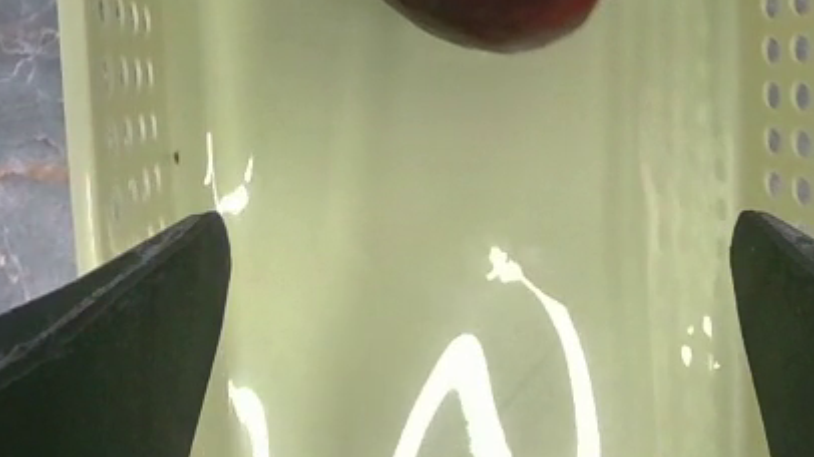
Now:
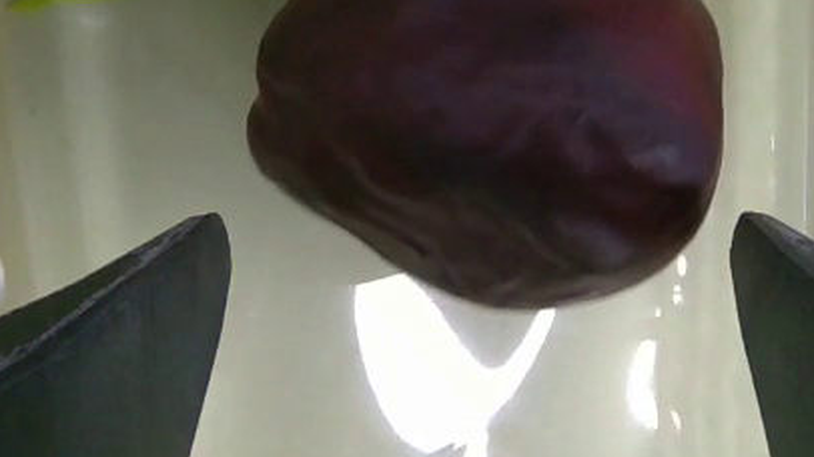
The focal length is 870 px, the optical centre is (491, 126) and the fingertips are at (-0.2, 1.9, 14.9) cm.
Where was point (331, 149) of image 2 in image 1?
out of view
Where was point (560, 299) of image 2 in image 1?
[520, 23]
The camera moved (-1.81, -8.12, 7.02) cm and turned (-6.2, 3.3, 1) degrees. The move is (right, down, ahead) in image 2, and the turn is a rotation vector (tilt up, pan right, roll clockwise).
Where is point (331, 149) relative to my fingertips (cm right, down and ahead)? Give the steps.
In image 1: out of view, so can't triangulate
Depth ≈ 14.5 cm
Right of the camera = (x − centre x) × depth / focal length = (331 − 491) × 14.5 / 870 = -2.7 cm
Down from the camera = (y − centre y) × depth / focal length = (149 − 126) × 14.5 / 870 = 0.4 cm
Offset = (right, down, depth) − fingertips = (-2.7, 0.4, 14.5) − (-0.2, 1.9, 14.9) = (-2.5, -1.5, -0.4) cm
Would closing now pinch that exact spot? maybe
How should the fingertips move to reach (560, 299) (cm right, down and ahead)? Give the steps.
In image 1: (520, 23)
Lens distortion: small
Without the rotation = (520, 23) rotated by (6.2, -3.3, -1) degrees = (467, -74)
Shift in y = -74 − 299 = -373 px
Pixels from centre = -74 − 126 = -200 px
Depth = (focal length × move down − pixels from centre × move ahead) / shift = (870 × (-8.12) − (-200) × 7.02) / (-373) = (-7064.4 − (-1404)) / (-373) = -5660.4 / (-373) = 15.2 cm
Right of the camera = (x − centre x) × depth / focal length = (560 − 491) × 15.2 / 870 = 1.2 cm
Down from the camera = (y − centre y) × depth / focal length = (299 − 126) × 15.2 / 870 = 3.0 cm
Offset = (right, down, depth) − fingertips = (1.2, 3.0, 15.2) − (-0.2, 1.9, 14.9) = (1.4, 1.1, 0.3) cm
Would closing now pinch that exact spot? yes
